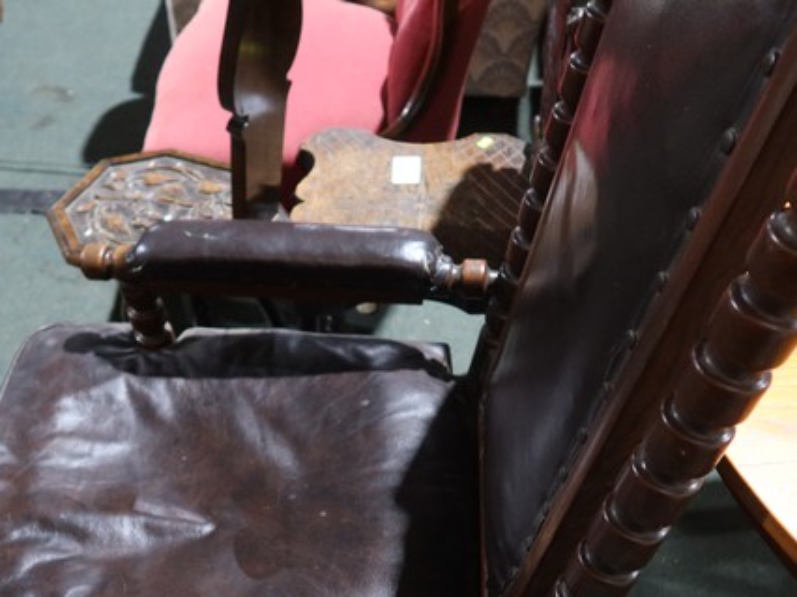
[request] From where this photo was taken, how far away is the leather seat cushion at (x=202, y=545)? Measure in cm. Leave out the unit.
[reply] 124.8
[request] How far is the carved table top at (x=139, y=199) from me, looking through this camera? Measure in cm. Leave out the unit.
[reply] 166.4
